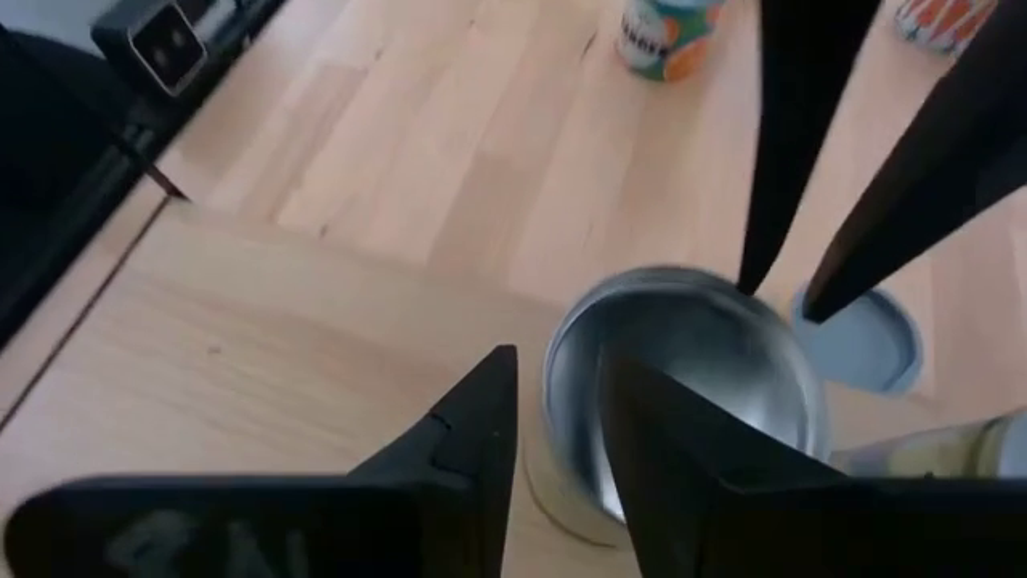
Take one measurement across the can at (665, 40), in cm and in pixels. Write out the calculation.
Physical span: about 5.9 cm
Opposite edges: (618, 40), (708, 40)
Apparent span = 708 - 618 = 90 px
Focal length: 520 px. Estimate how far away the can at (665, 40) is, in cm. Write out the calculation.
Depth = focal length * physical span / apparent span = 520 * 5.9 / 90 = 34.1 cm
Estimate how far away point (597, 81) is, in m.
0.363
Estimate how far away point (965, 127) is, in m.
0.085
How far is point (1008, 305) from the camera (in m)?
0.294
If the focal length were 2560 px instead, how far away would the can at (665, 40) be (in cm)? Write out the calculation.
Depth = focal length * physical span / apparent span = 2560 * 5.9 / 90 = 167.8 cm
